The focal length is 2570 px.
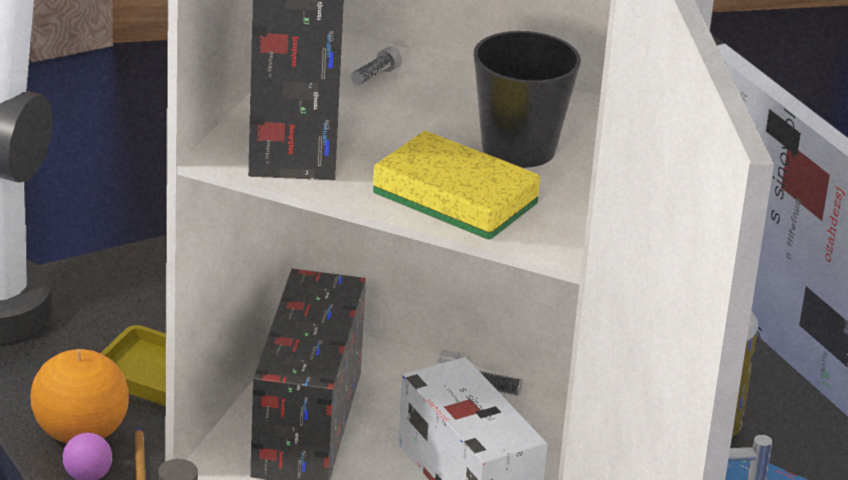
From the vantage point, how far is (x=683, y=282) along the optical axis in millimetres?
1555

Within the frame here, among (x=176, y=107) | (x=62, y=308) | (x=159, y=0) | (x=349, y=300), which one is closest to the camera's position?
(x=176, y=107)

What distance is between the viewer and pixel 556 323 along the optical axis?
219.2 centimetres

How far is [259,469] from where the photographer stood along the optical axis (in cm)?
209.0

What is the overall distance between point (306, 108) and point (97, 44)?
272.1 centimetres

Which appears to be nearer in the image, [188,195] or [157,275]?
[188,195]

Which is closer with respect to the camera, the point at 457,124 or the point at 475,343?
the point at 457,124

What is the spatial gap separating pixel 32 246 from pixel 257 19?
2.227m

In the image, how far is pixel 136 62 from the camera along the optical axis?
453.8 cm

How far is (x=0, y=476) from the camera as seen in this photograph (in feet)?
11.583

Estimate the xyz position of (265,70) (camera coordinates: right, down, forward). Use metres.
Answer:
(-0.116, -0.124, 1.878)

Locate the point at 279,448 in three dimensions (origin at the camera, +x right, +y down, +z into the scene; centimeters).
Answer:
(-11.7, 16.9, 207.5)

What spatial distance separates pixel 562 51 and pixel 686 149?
438 mm

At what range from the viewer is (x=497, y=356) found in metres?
2.234

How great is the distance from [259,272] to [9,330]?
0.792 ft

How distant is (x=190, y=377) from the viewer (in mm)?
2072

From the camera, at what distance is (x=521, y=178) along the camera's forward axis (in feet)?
6.233

